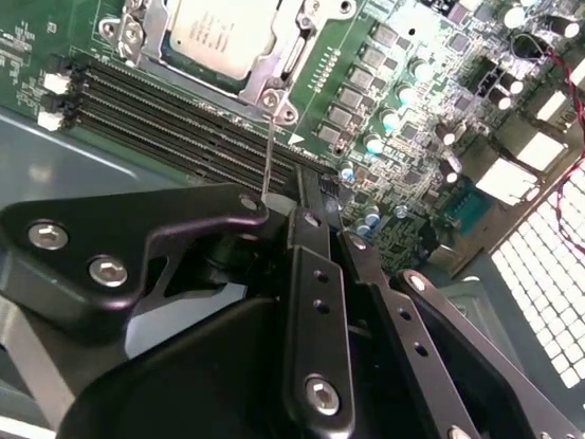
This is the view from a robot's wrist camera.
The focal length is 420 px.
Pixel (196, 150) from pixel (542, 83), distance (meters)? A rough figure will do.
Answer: 0.17 m
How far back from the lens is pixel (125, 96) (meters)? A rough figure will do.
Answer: 0.21 m
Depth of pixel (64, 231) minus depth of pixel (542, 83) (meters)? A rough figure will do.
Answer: -0.12 m
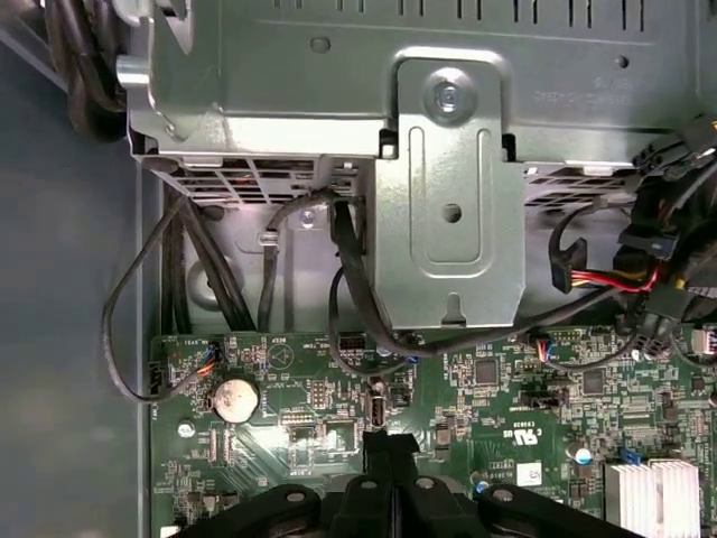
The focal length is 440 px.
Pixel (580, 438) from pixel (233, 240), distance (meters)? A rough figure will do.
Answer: 0.21 m
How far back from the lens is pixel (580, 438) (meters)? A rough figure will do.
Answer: 0.23 m
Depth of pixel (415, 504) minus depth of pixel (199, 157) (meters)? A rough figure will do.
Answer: -0.04 m
